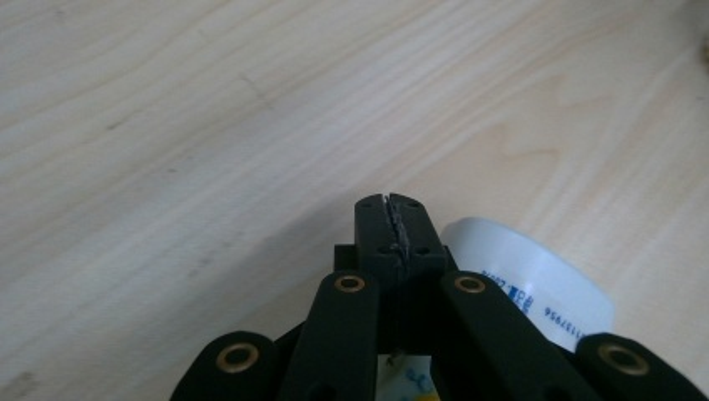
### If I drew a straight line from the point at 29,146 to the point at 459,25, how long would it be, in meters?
0.170

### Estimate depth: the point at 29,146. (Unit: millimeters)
121

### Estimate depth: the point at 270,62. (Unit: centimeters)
14.1

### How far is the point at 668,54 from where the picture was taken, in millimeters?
169

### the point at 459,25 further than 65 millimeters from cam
Yep.

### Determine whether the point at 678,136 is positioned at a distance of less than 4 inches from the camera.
Nope.

